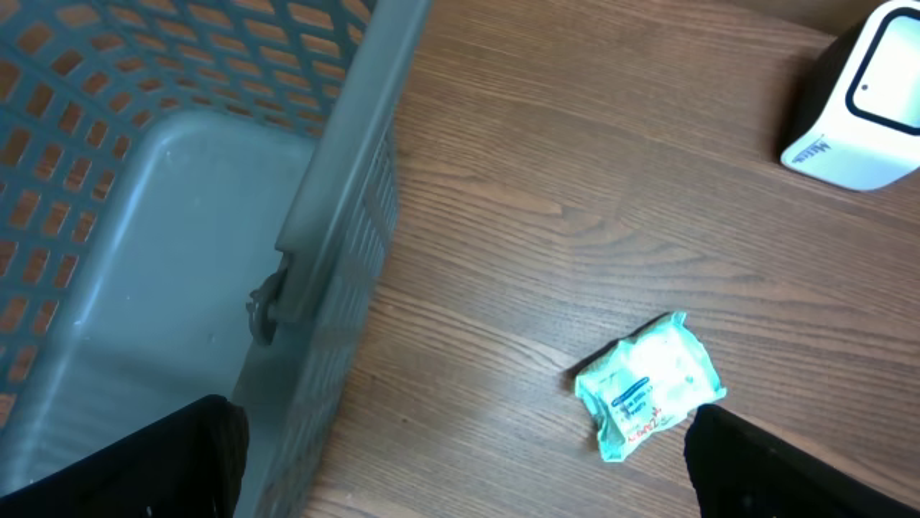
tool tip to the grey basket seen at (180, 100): 40.8 cm
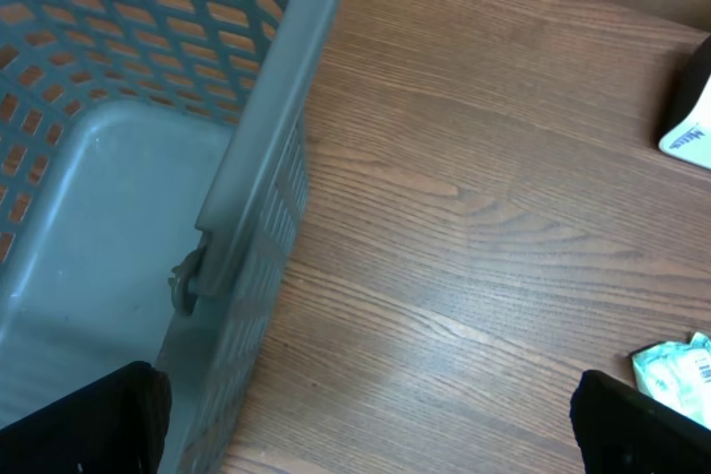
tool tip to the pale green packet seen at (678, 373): 38.9 cm
